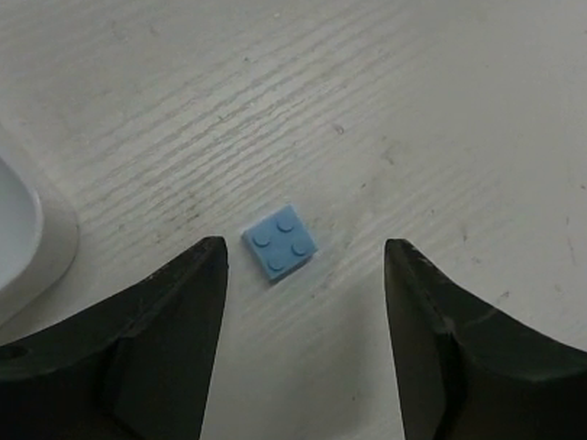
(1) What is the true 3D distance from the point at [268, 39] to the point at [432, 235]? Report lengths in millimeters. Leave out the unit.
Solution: 81
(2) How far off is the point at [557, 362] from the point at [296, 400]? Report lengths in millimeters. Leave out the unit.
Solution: 111
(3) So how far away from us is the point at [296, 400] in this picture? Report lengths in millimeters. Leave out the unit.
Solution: 169
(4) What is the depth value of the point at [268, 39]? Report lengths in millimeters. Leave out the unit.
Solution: 179
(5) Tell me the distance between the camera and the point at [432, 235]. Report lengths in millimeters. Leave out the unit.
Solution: 180
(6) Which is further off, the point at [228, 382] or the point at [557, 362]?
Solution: point at [228, 382]
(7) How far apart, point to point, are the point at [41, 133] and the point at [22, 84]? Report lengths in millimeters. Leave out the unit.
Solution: 16
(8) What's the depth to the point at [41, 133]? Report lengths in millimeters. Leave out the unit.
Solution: 167
